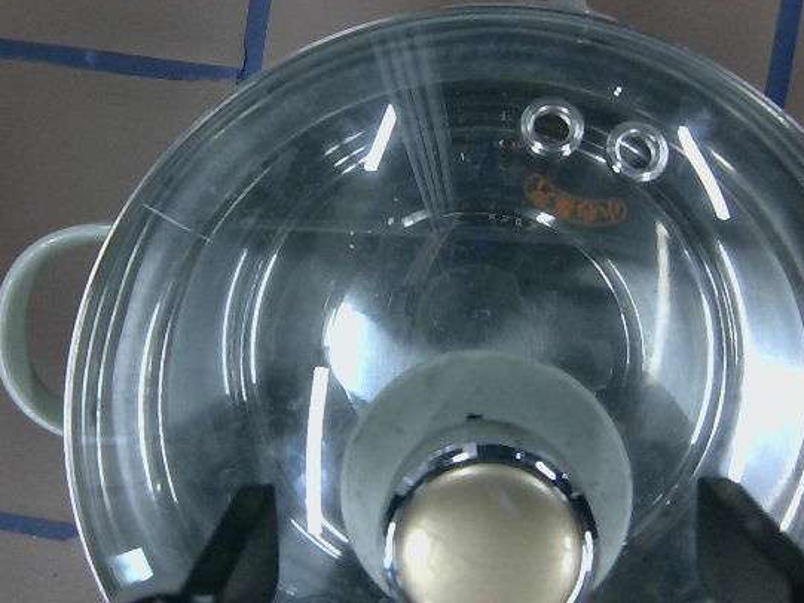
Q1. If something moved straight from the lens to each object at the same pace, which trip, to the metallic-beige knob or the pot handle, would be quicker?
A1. The metallic-beige knob

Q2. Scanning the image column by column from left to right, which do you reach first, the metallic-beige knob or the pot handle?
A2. The pot handle

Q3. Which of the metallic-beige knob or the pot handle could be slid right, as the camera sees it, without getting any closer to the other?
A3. The metallic-beige knob

